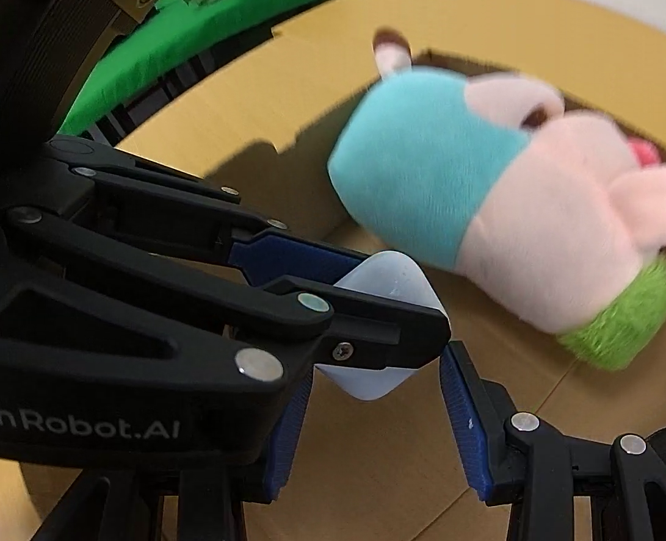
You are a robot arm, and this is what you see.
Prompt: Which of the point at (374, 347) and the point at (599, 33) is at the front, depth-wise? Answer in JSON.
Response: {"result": "point at (374, 347)"}

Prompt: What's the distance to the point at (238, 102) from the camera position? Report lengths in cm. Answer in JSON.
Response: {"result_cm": 38.6}

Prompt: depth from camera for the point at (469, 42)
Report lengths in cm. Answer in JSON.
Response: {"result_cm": 34.4}

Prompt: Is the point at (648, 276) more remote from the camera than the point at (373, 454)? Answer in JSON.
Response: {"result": false}

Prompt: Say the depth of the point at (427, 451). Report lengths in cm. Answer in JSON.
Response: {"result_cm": 15.5}

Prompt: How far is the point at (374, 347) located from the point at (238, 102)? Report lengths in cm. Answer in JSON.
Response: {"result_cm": 38.2}

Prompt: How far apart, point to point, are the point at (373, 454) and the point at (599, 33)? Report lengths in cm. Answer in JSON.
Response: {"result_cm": 51.4}

